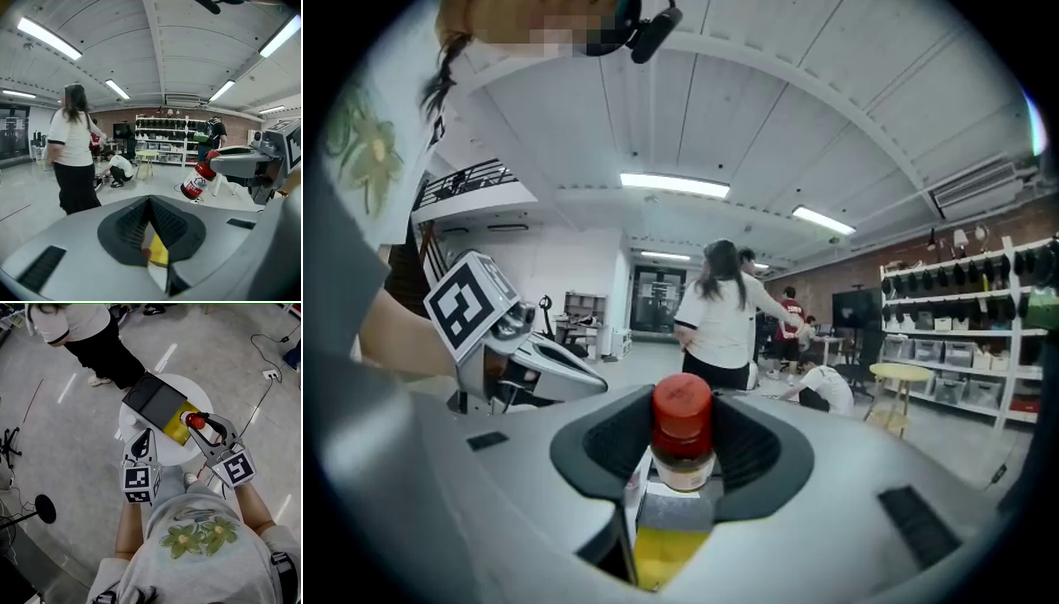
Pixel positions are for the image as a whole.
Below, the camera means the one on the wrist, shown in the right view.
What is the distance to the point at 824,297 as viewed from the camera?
3.779 metres

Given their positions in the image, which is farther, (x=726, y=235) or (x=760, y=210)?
(x=726, y=235)

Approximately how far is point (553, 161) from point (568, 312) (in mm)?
2879

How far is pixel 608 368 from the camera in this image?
299.9 cm

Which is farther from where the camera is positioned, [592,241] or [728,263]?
[592,241]

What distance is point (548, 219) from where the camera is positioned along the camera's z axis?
3.387 m

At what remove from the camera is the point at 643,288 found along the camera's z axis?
519.8cm

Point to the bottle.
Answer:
(681,440)

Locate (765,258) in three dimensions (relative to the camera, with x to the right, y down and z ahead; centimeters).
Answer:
(241.7, -114.7, 475.0)

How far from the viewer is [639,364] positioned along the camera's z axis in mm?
3432

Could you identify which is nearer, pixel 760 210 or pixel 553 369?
pixel 553 369

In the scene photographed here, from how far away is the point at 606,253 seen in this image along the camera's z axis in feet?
12.237

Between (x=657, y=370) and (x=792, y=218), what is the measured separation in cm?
379.2

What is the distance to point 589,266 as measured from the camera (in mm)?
3660

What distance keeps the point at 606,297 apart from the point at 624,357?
1.393 m

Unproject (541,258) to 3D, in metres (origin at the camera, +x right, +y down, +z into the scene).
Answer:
(-3.319, -0.950, 3.536)

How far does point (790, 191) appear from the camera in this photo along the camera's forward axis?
212.7 centimetres

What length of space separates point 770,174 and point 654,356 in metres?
4.158
